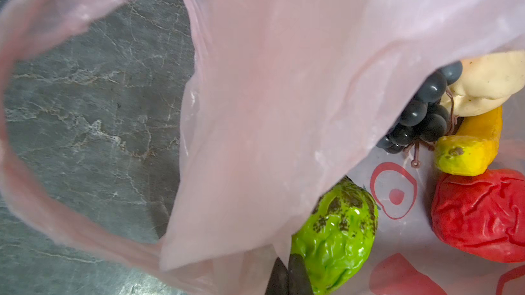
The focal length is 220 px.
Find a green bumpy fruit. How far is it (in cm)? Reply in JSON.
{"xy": [333, 240], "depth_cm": 10.5}
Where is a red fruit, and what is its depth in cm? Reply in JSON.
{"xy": [484, 209], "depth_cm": 15.6}
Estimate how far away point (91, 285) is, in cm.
12.2
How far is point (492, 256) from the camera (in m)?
0.16
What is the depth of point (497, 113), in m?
0.19
